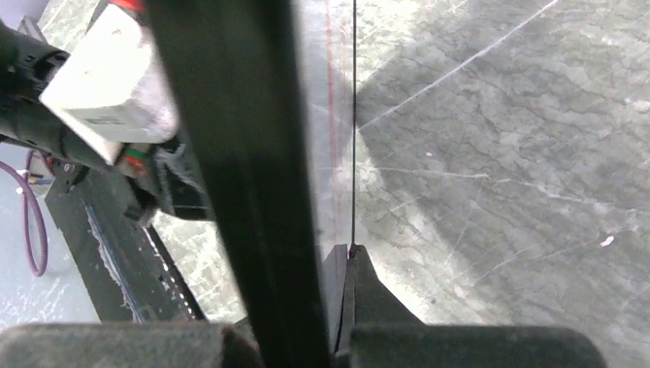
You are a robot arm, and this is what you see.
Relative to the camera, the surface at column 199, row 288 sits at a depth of 419 millimetres.
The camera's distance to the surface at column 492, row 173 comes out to 280 millimetres.
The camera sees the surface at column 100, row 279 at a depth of 508 millimetres.
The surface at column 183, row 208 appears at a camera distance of 277 millimetres.
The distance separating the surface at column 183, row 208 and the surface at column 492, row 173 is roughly 206 millimetres.
